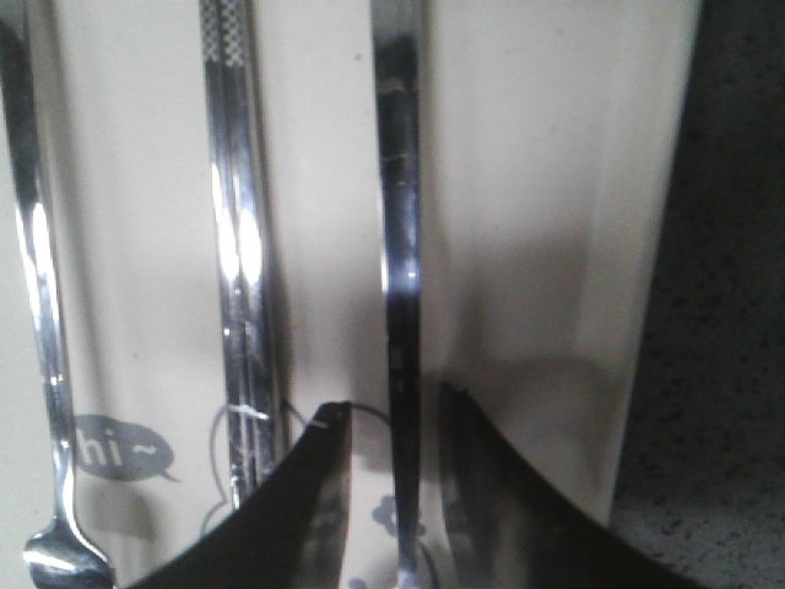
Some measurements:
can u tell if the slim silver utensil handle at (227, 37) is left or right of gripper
left
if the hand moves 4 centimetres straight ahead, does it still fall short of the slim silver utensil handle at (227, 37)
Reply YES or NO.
NO
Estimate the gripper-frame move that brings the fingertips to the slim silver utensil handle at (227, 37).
3.3 centimetres to the left, 7.3 centimetres up, 2.3 centimetres forward
